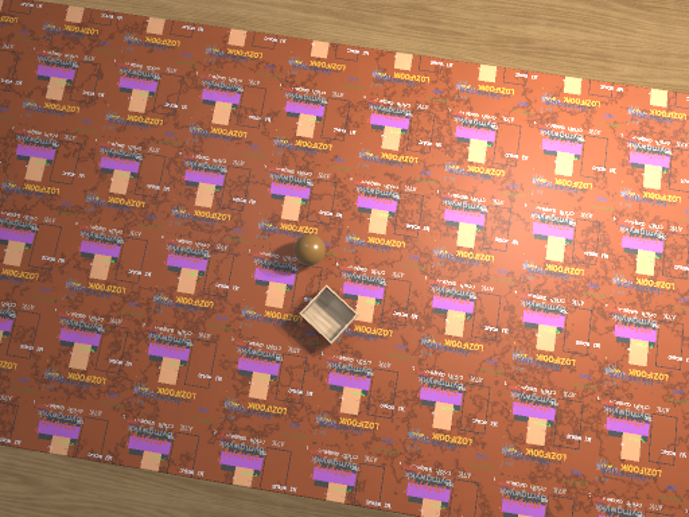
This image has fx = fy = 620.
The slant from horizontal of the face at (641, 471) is 0 deg.
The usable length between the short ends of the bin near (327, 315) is 7.2 centimeters.
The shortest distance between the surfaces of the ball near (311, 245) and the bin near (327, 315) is 4.3 centimeters.
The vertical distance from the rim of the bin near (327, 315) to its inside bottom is 3.1 centimeters.
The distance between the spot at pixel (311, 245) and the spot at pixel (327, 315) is 13.4 centimeters.
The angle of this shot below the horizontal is 80 deg.
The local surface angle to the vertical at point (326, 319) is 90 deg.
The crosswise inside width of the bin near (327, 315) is 6.5 centimeters.
